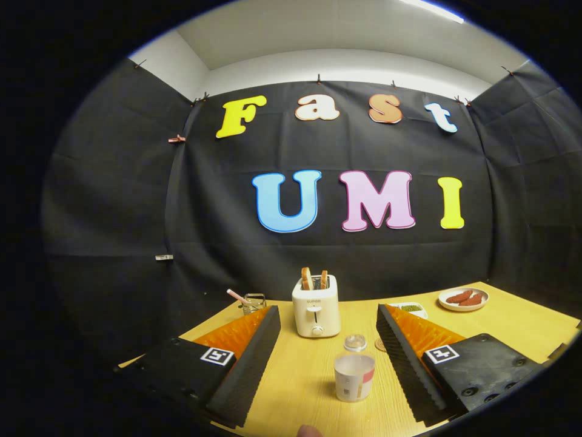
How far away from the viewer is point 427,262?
29.14 inches

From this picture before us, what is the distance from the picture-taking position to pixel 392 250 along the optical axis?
0.772 metres

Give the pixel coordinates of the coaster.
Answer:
[381, 346]

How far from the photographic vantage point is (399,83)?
933mm

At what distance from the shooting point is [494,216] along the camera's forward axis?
700mm

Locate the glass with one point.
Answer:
[254, 302]

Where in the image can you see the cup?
(353, 377)

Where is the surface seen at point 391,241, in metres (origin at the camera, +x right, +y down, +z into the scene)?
(0.432, 0.113, 0.779)

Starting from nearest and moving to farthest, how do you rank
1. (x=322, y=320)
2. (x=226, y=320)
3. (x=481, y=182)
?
1. (x=322, y=320)
2. (x=226, y=320)
3. (x=481, y=182)

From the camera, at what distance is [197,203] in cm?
92.8

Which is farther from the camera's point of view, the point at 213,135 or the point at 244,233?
the point at 213,135

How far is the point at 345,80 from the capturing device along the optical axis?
3.248 feet

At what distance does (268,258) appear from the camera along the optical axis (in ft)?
2.772

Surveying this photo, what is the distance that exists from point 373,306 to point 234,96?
151.9 centimetres

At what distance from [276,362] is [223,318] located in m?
0.326

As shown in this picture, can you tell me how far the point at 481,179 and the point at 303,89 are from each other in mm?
1252

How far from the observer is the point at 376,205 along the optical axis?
0.809m

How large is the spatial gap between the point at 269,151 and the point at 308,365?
3.156 feet

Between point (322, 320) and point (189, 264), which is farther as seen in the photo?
point (189, 264)

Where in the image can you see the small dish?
(411,309)

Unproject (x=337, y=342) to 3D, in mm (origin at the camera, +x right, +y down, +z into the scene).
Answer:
(103, 366, 409)
